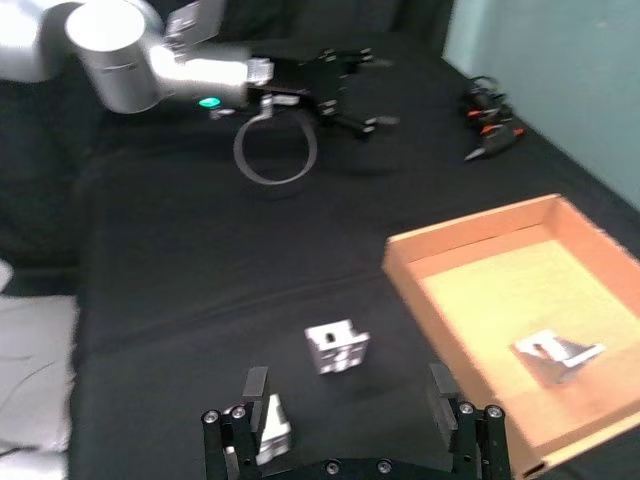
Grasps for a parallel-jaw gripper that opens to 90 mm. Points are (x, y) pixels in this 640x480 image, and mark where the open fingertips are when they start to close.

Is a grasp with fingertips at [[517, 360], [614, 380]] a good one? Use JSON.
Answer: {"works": true}

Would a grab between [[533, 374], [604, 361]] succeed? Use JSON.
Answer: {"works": true}

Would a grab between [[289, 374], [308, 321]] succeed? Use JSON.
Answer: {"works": false, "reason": "slips"}

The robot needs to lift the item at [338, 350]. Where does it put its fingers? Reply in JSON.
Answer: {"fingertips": [[286, 375], [388, 349]]}

